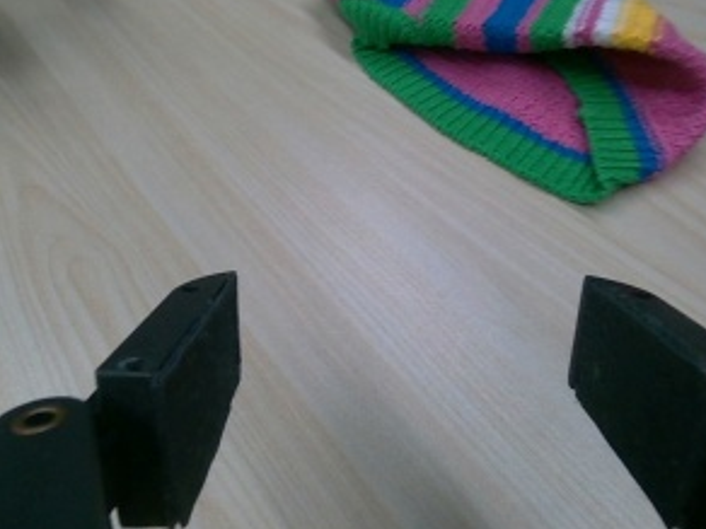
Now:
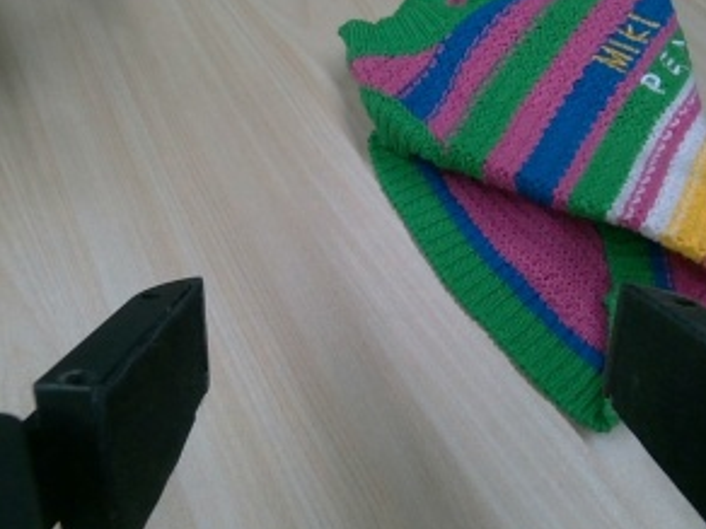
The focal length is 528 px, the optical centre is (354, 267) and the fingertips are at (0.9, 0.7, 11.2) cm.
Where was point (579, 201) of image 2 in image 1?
[539, 31]
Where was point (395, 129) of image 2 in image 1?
[374, 19]
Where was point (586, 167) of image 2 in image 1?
[545, 2]
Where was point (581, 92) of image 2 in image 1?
out of view
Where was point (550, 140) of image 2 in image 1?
out of view
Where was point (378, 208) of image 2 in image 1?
[370, 91]
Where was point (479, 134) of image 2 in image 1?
[449, 1]
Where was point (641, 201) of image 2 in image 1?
[591, 14]
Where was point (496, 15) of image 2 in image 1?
out of view
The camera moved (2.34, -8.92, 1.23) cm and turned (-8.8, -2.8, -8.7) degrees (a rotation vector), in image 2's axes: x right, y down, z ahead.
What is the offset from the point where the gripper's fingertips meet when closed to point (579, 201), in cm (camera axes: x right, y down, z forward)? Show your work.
In image 1: (539, 31)
Lens distortion: small
Without the rotation = (539, 31) rotated by (8.8, 2.8, 8.7) degrees = (629, -43)
Disparity in y = -43 - 201 = -244 px
Pixels from centre = -43 - 267 = -310 px
Depth = (focal length * move down - pixels from centre * move ahead) / disparity = (528 * (-8.92) - (-310) * 1.23) / (-244) = (-4709.76 - (-381.3)) / (-244) = -4328.46 / (-244) = 17.7 cm
Right of the camera = (x - centre x) * depth / focal length = (579 - 354) * 17.7 / 528 = 7.5 cm
Down from the camera = (y - centre y) * depth / focal length = (201 - 267) * 17.7 / 528 = -2.2 cm
From the fingertips = (right, down, depth) - fingertips = (7.5, -2.2, 17.7) - (0.9, 0.7, 11.2) = (6.6, -2.9, 6.5) cm
Between the fingers? no
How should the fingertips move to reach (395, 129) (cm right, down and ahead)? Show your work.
In image 1: (374, 19)
Lens distortion: small
Without the rotation = (374, 19) rotated by (8.8, 2.8, 8.7) degrees = (450, -81)
Disparity in y = -81 - 129 = -210 px
Pixels from centre = -81 - 267 = -348 px
Depth = (focal length * move down - pixels from centre * move ahead) / disparity = (528 * (-8.92) - (-348) * 1.23) / (-210) = (-4709.76 - (-428.04)) / (-210) = -4281.72 / (-210) = 20.4 cm
Right of the camera = (x - centre x) * depth / focal length = (395 - 354) * 20.4 / 528 = 1.6 cm
Down from the camera = (y - centre y) * depth / focal length = (129 - 267) * 20.4 / 528 = -5.3 cm
From the fingertips = (right, down, depth) - fingertips = (1.6, -5.3, 20.4) - (0.9, 0.7, 11.2) = (0.7, -6.0, 9.2) cm
Between the fingers? no
